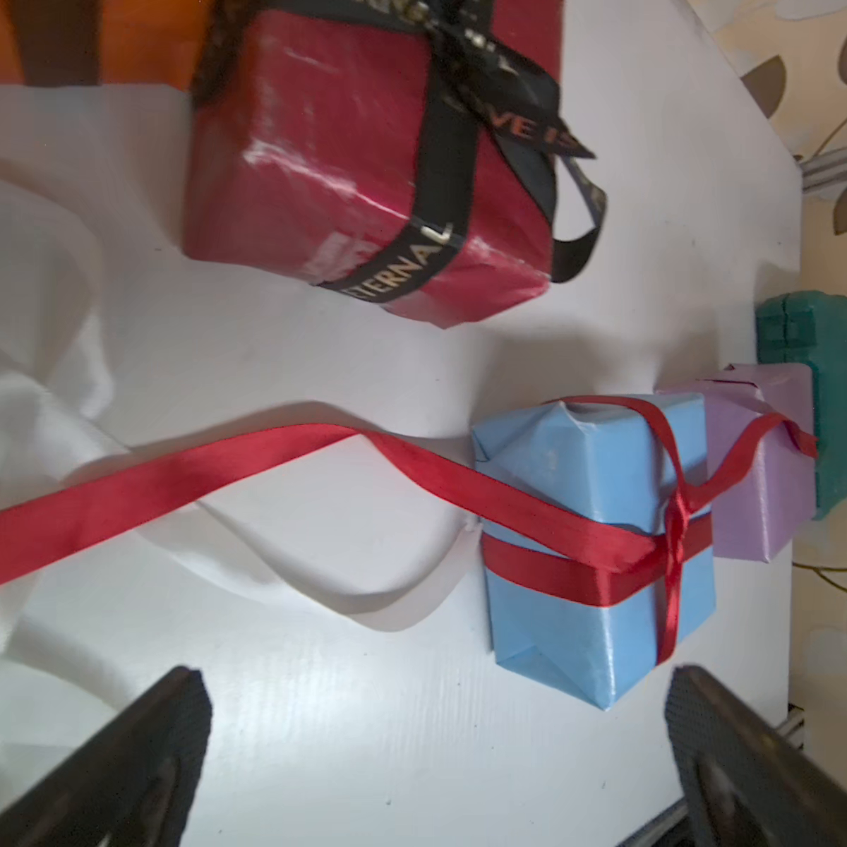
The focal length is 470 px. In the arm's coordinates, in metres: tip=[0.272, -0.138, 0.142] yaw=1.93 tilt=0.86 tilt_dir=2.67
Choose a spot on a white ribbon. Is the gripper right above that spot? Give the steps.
White ribbon: at (63, 427)
Where the gripper would land: (234, 571)
Gap right in the picture ~ -0.058 m
Gap up in the picture ~ 0.054 m
Picture right, in the arm's axes = (cos(yaw), sin(yaw)) = (cos(1.93), sin(1.93)) = (-0.352, 0.936)
Picture up, in the arm's axes = (-sin(yaw), cos(yaw)) = (-0.936, -0.352)
Move = gap right * picture right + gap up * picture up = -0.058 * (-0.352, 0.936) + 0.054 * (-0.936, -0.352) = (-0.030, -0.073) m
New position = tip + move = (0.272, -0.138) + (-0.030, -0.073) = (0.242, -0.211) m
Distance to move = sqrt((-0.030)**2 + (-0.073)**2) = 0.079 m
Lined up (within 0.02 m)? 0.079 >= 0.02, so no
